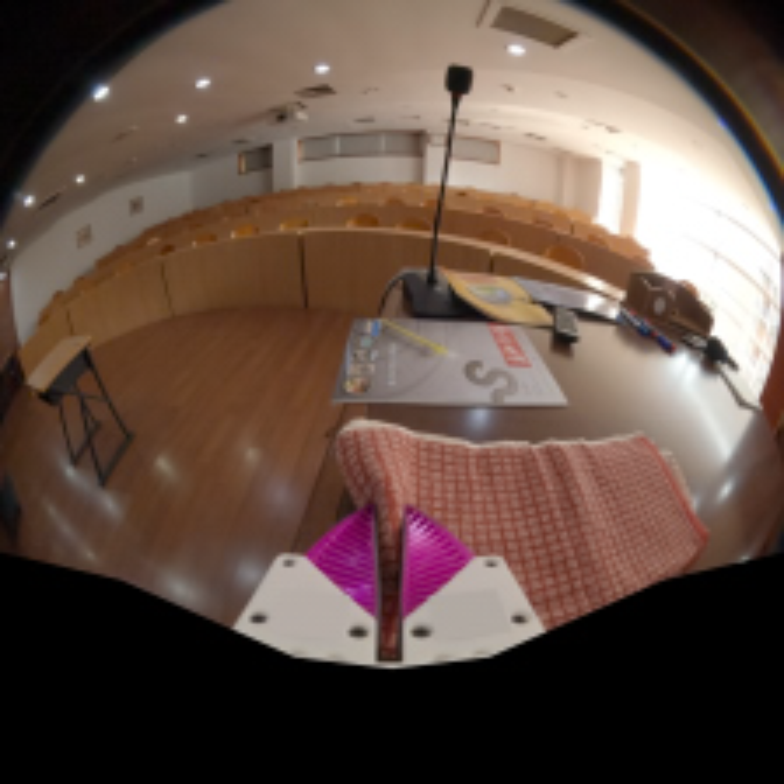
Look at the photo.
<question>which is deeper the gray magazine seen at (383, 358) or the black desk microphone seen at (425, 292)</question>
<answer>The black desk microphone.</answer>
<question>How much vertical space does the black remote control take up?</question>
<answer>1.6 centimetres.</answer>
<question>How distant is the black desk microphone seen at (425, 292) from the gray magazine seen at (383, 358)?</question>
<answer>20.1 centimetres.</answer>
